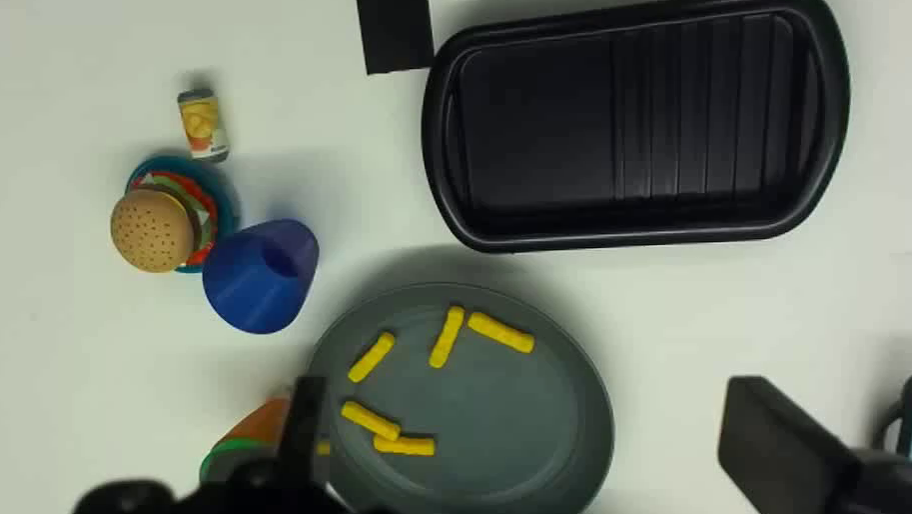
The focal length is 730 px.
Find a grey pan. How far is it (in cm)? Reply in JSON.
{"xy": [497, 415], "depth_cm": 60.0}
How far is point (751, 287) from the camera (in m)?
0.518
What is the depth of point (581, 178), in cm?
51.5
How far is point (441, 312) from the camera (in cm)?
57.7
